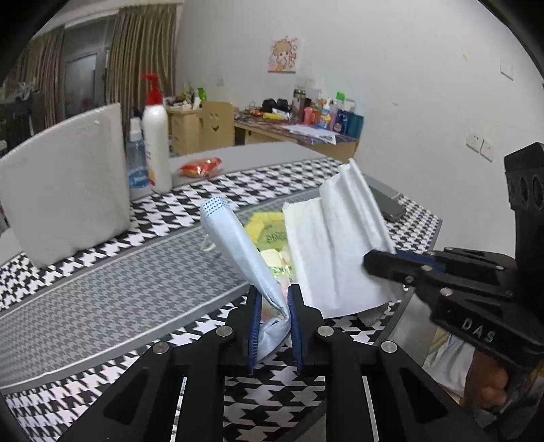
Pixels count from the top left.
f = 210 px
**Distance between the spot at pixel x=132, y=322 and the spot at pixel x=249, y=90 please
(in inches)**
75.8

**Could you estimate how far the spot at pixel x=249, y=90 is from the camera in inches?**
59.3

**How far does the camera sit from the spot at pixel x=418, y=333 in inches?**
6.4

**Okay, the spot at pixel x=352, y=202 versus the spot at pixel x=236, y=87: which one's closer to the camera?**
spot at pixel x=352, y=202

**What distance separates the spot at pixel x=418, y=333 from the spot at pixel x=425, y=126 in inches?**
42.4

**From the camera, how far is the spot at pixel x=425, y=126 in inches?**
29.3

**I'd like the distance from the camera to the spot at pixel x=237, y=72. (in inches)**
59.0

**How long would a straight line from the spot at pixel x=236, y=87 to the spot at pixel x=237, y=72 be in inches?**
6.3

